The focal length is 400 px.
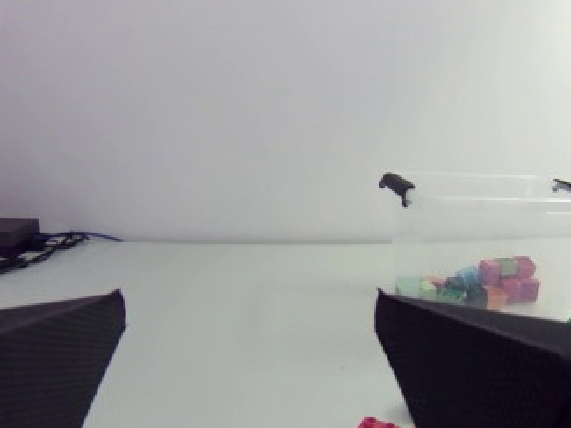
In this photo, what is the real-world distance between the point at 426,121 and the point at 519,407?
2.590 ft

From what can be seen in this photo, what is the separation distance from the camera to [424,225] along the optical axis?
38.4cm

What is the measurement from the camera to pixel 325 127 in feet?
2.51

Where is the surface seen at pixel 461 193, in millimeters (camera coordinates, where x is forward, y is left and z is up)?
(538, -255, 27)

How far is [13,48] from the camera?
68.9 centimetres

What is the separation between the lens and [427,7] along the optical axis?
707 mm

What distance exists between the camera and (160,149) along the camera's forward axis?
2.510 ft

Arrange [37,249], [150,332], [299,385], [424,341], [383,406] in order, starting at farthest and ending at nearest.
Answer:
[37,249], [150,332], [299,385], [383,406], [424,341]

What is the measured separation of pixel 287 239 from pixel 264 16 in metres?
0.45

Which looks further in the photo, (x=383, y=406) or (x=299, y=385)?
(x=299, y=385)

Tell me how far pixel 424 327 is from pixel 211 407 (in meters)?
0.30

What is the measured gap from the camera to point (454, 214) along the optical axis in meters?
0.36

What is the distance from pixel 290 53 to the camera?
72.6cm

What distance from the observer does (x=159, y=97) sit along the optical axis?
738mm

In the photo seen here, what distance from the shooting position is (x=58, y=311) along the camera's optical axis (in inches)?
2.74

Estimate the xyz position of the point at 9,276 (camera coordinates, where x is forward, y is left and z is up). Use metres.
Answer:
(0.570, 0.478, -0.115)

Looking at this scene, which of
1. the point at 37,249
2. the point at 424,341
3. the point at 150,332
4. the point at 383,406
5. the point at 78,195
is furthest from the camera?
the point at 78,195

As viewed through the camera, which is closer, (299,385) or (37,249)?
(299,385)

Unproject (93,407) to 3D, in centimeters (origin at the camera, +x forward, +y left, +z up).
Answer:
(30.5, 17.2, -18.2)

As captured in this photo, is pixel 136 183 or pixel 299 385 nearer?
pixel 299 385

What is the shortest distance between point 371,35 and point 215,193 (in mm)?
448

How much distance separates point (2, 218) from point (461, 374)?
944 millimetres

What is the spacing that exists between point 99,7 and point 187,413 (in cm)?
77.1
